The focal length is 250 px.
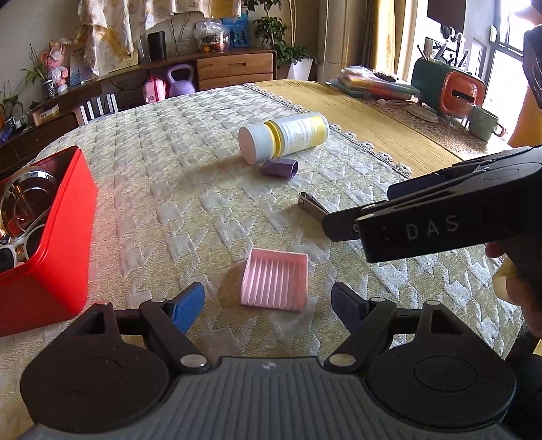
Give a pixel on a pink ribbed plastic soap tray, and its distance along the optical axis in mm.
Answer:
(275, 283), 168 mm

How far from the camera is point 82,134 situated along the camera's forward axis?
14.67 inches

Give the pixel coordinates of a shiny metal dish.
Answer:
[27,199]

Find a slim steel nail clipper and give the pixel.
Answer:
(312, 204)

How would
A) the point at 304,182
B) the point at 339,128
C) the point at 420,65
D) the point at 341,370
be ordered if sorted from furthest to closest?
the point at 420,65 > the point at 339,128 > the point at 304,182 > the point at 341,370

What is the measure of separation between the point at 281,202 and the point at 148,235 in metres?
0.125

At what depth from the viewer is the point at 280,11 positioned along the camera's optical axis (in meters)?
1.295

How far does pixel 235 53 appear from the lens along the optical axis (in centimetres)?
132.5

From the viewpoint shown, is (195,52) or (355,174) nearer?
(355,174)

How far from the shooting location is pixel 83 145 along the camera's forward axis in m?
0.355

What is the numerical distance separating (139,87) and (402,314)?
2001 millimetres

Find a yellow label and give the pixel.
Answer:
(287,136)

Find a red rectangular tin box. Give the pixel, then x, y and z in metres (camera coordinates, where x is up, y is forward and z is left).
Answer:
[64, 237], at (-0.009, 0.146, 0.153)

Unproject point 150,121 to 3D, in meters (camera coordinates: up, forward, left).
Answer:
(0.195, 0.408, 0.219)

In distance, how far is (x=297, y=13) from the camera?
132.9cm

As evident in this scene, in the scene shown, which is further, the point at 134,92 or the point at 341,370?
the point at 134,92

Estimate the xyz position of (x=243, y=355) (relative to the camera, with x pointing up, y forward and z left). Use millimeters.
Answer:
(-77, 136, 15)

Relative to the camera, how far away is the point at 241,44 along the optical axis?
1512mm

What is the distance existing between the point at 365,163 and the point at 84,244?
0.320 metres

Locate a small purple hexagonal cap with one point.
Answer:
(280, 168)

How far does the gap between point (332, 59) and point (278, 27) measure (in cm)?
45.2

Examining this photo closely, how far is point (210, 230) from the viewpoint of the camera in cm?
21.0

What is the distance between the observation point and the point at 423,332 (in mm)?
64
